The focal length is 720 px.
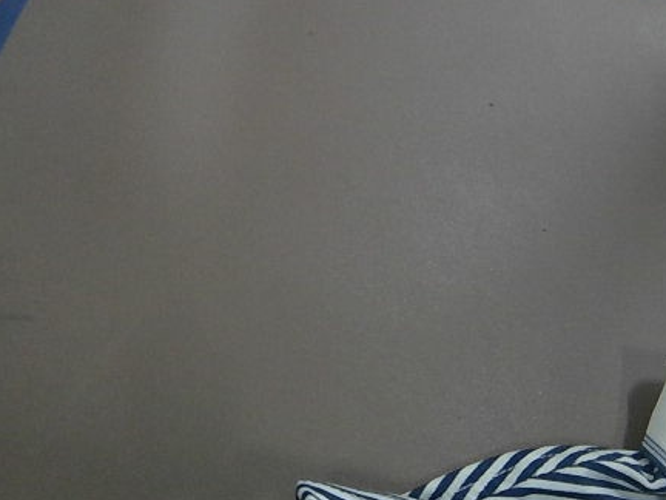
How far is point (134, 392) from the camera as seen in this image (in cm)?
22.8

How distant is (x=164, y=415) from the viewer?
0.23m

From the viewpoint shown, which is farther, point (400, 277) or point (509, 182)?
point (509, 182)

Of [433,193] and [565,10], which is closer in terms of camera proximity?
[433,193]

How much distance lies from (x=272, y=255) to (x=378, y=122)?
86 mm

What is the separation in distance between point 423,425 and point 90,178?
14.9 centimetres

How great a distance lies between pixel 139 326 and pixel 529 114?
0.693 feet

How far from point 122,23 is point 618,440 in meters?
0.26

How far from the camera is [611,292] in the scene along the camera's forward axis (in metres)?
0.30

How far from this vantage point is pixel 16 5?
0.953 feet

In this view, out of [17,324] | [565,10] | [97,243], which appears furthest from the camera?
[565,10]

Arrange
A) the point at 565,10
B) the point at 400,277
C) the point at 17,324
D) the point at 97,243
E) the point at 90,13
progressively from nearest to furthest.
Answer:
the point at 17,324
the point at 97,243
the point at 400,277
the point at 90,13
the point at 565,10

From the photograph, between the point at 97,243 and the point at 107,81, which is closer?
the point at 97,243

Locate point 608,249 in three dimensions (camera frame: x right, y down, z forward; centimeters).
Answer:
(12.1, 0.0, 31.7)

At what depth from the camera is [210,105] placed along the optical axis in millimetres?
293

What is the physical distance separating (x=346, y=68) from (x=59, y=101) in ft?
0.41

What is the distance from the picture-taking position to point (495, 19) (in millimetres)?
374

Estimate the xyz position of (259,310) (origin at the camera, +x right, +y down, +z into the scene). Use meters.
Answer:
(-0.026, 0.022, 0.255)

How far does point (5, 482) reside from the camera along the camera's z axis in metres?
0.20

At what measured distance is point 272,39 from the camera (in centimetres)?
32.1

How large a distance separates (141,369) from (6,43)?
0.14 meters

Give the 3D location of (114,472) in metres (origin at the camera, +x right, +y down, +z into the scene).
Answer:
(-0.066, 0.067, 0.214)

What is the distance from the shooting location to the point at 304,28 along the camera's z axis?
33.1 centimetres
